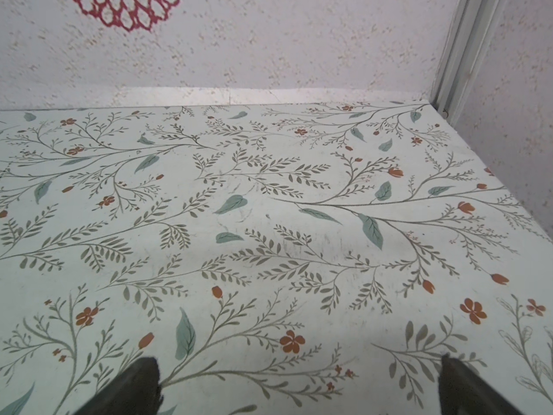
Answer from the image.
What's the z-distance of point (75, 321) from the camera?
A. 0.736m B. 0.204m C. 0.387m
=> B. 0.204m
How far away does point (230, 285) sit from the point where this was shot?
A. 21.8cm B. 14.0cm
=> A. 21.8cm
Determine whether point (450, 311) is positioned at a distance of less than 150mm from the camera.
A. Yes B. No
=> B. No
